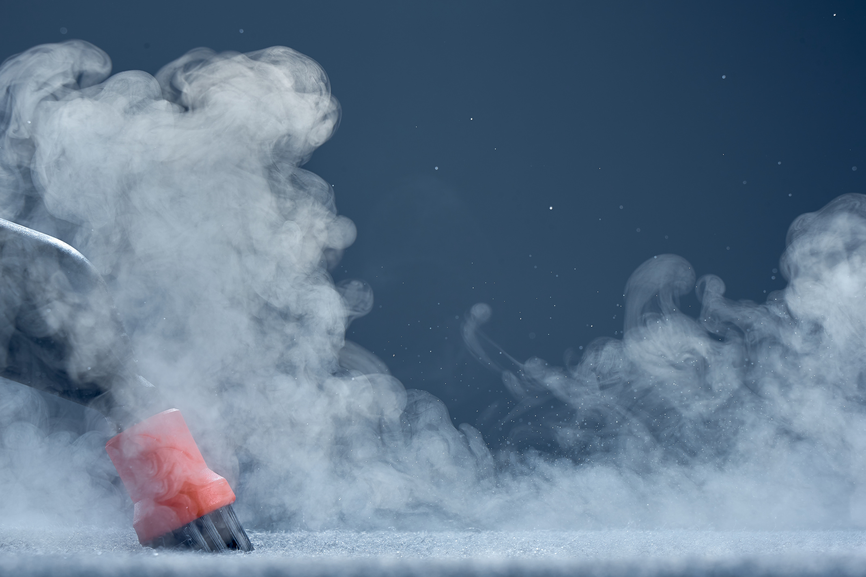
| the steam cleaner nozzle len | 6 cm. |
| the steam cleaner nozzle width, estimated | 4 cm. |
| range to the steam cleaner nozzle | 27 cm. |
